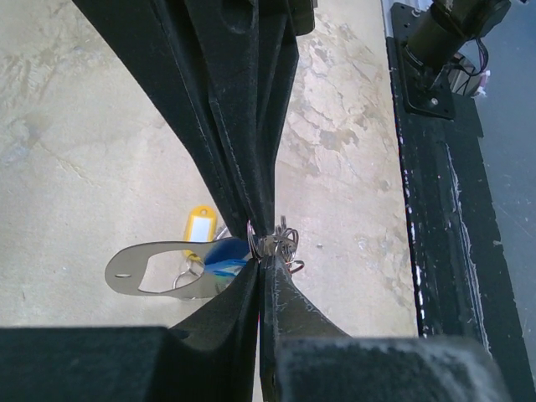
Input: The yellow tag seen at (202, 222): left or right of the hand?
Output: Left
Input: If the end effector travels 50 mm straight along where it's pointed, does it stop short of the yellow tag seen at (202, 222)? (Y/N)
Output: Y
